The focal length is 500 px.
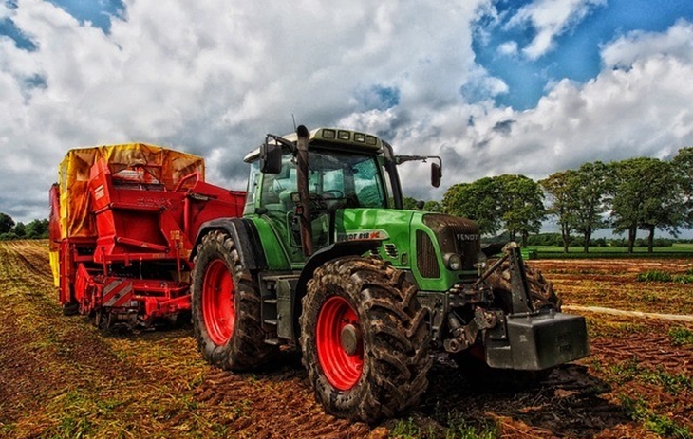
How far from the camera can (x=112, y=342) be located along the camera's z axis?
24.8ft

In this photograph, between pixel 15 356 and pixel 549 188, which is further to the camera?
pixel 549 188

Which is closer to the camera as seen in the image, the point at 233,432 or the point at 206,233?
the point at 233,432

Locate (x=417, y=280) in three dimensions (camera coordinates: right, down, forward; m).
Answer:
(0.64, 0.55, 4.52)

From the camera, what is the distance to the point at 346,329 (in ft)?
13.9

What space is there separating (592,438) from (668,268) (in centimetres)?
2056

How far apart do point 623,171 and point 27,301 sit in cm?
5058

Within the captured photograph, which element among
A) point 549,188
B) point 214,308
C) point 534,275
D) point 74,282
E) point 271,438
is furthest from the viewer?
point 549,188

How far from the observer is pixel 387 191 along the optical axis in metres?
5.99

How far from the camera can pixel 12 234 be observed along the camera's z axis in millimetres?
68500

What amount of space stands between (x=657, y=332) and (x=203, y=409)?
260 inches

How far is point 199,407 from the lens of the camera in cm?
462

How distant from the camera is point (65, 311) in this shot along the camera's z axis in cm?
1012

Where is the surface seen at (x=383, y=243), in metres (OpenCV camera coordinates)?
(0.36, 0.23, 4.80)

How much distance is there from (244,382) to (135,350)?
241 centimetres

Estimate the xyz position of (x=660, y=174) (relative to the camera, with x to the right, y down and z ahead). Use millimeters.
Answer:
(27519, -3914, 44062)

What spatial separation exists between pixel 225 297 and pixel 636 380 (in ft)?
16.0

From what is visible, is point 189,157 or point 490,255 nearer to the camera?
point 490,255

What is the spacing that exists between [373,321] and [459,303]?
0.89 metres

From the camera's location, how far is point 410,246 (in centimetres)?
460

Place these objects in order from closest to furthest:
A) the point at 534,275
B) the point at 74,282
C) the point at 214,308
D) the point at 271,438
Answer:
the point at 271,438 < the point at 534,275 < the point at 214,308 < the point at 74,282

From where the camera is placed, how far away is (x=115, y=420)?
430 cm

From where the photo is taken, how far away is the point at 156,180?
10078 mm
